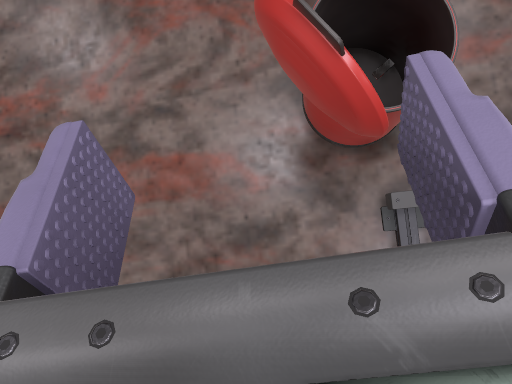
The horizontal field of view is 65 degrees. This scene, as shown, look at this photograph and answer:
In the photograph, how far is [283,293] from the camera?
0.065 m

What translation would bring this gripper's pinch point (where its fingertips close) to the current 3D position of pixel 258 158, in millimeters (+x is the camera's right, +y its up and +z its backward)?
(8, 67, -888)

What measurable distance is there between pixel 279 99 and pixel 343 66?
23.99 inches

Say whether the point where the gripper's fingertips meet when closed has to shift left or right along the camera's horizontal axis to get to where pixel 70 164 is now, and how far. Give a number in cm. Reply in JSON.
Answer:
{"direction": "left", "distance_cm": 5.0}

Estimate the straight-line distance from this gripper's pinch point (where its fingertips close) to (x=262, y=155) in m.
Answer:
0.890

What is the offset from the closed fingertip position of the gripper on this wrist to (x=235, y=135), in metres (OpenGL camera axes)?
(-0.050, 0.126, -0.898)

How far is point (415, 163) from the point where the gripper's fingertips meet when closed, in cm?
5.1

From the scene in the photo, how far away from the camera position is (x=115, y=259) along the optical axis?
12.8 cm

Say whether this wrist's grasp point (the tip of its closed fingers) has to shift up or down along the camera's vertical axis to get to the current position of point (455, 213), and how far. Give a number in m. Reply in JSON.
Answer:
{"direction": "down", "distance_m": 0.023}

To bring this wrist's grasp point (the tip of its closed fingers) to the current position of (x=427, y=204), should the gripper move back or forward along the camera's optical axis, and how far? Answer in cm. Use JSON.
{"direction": "back", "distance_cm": 2.0}

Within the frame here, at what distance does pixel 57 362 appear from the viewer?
66mm

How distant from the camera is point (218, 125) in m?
1.034

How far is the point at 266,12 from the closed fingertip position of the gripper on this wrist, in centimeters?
38.8

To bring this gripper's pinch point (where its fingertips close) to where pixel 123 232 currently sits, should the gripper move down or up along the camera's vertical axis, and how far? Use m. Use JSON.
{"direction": "down", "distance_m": 0.032}

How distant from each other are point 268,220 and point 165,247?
274mm

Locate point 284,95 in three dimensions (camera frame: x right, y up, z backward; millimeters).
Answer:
(72, 245, -1020)

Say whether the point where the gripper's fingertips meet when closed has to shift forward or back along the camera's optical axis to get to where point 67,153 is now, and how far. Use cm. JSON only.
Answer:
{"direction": "back", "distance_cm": 1.8}

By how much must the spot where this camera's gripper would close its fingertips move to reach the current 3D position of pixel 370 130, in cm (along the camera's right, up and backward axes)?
(14.5, 5.9, -37.2)

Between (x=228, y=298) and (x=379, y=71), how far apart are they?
991mm

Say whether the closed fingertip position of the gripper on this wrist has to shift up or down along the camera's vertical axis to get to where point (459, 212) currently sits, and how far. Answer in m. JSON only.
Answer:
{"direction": "down", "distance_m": 0.023}
